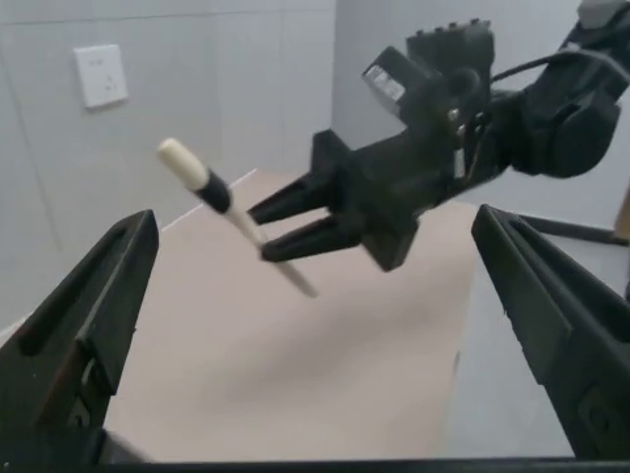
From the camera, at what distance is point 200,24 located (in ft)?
2.55

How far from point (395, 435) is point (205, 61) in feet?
2.41

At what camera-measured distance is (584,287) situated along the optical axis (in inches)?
3.77

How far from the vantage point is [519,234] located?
11.6cm

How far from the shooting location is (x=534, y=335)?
10.2 cm

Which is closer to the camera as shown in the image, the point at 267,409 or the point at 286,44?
the point at 267,409

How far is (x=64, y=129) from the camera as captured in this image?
1.843 feet

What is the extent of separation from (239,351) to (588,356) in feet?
1.57

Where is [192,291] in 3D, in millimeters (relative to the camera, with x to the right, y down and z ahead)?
(-188, 83, 630)

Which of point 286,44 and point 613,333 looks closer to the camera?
point 613,333

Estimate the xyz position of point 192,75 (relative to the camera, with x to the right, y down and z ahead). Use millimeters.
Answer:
(-236, -306, 795)

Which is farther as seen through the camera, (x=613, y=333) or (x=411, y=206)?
(x=411, y=206)

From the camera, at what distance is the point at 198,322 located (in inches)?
22.27

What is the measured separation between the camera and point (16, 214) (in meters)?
0.52

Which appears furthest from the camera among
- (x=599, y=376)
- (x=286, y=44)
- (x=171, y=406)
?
(x=286, y=44)

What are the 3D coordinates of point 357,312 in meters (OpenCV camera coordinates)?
(0.060, 0.110, 0.624)

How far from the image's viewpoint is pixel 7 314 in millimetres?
539

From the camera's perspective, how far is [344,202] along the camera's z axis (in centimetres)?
32.2

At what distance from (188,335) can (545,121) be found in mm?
452

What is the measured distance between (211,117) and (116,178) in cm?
28.6

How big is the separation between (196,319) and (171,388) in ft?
0.41

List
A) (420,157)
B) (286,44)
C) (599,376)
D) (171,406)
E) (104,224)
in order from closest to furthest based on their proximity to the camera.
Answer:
(599,376) → (420,157) → (171,406) → (104,224) → (286,44)

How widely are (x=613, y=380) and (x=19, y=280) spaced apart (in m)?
0.66
